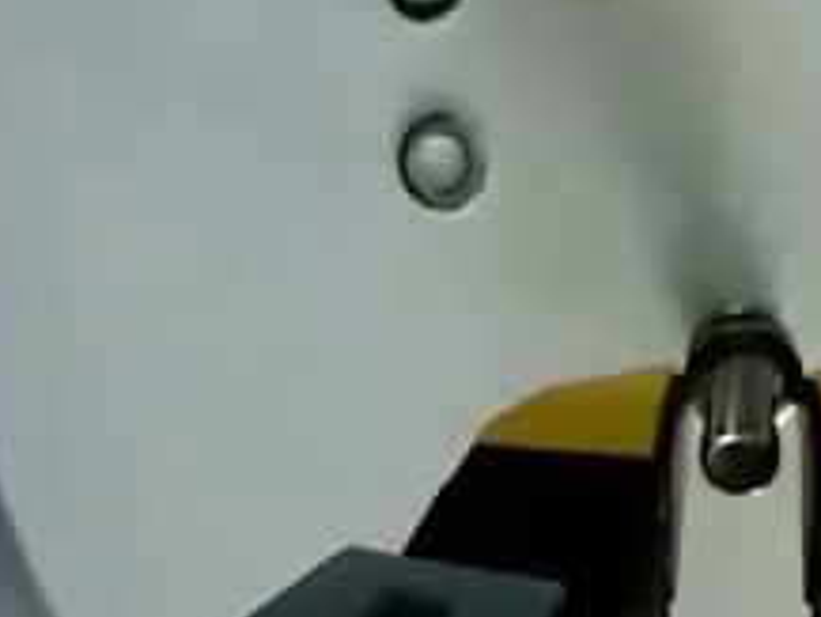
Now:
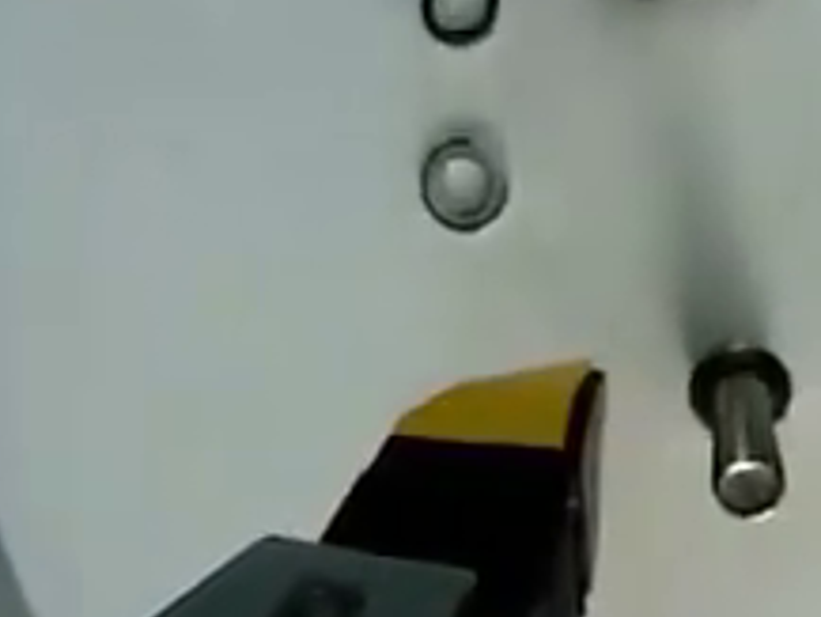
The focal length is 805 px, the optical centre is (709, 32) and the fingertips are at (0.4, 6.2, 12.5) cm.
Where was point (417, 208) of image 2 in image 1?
[397, 192]
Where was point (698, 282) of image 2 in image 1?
[690, 246]
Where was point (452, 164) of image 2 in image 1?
[429, 143]
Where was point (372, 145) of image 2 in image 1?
[350, 132]
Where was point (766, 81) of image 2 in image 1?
[743, 30]
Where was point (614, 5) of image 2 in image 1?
out of view
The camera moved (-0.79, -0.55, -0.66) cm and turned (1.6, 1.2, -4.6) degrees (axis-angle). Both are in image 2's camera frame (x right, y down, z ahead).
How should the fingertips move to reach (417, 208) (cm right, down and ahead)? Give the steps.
Same point in image 1: (397, 192)
Lens distortion: significant, but it mostly cancels in the depth
Corrected for the turn = (397, 192) rotated by (-1.6, -1.2, 4.6) degrees = (363, 190)
Parallax in x = 363 - 417 = -54 px
Pixels from centre = 363 - 709 = -346 px
Depth = (focal length · move right - pixels from centre · move ahead) / parallax = (805 · (-0.79) - (-346) · (-0.66)) / (-54) = (-635.95 - 228.36) / (-54) = -864.31 / (-54) = 16.0 cm
Right of the camera ≈ -6.2 cm
Down from the camera ≈ 3.7 cm
Offset = (right, down, depth) - fingertips = (-6.2, 3.7, 16.0) - (0.4, 6.2, 12.5) = (-6.6, -2.5, 3.5) cm
Between the fingers? no
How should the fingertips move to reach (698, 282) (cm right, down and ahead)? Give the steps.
Same point in image 1: (690, 246)
Lens distortion: small
Corrected for the turn = (690, 246) rotated by (-1.6, -1.2, 4.6) degrees = (655, 268)
Parallax in x = 655 - 698 = -43 px
Pixels from centre = 655 - 709 = -54 px
Depth = (focal length · move right - pixels from centre · move ahead) / parallax = (805 · (-0.79) - (-54) · (-0.66)) / (-43) = (-635.95 - 35.64) / (-43) = -671.59 / (-43) = 15.6 cm
Right of the camera ≈ -0.2 cm
Down from the camera ≈ 5.0 cm
Offset = (right, down, depth) - fingertips = (-0.2, 5.0, 15.6) - (0.4, 6.2, 12.5) = (-0.6, -1.2, 3.1) cm
Between the fingers? no
